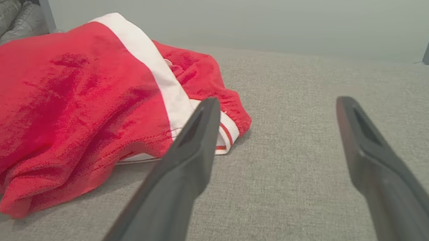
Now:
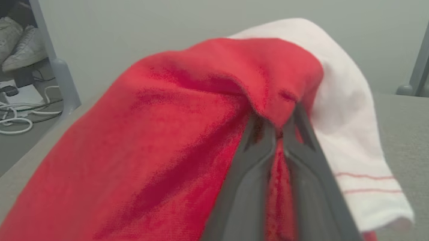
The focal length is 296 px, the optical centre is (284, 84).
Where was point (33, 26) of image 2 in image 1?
[32, 0]
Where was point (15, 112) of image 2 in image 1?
hidden
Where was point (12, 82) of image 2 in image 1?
hidden
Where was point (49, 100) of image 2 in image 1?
hidden
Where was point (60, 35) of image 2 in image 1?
[60, 3]
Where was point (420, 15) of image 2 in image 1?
out of view
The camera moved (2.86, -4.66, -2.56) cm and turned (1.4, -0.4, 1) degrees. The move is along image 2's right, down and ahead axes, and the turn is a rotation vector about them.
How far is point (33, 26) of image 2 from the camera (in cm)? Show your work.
In image 1: (32, 0)
Lens distortion: too large to triangulate
Estimated depth ≈ 125.2 cm
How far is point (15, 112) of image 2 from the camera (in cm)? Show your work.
In image 1: hidden, so can't triangulate
Estimated depth ≈ 96.4 cm
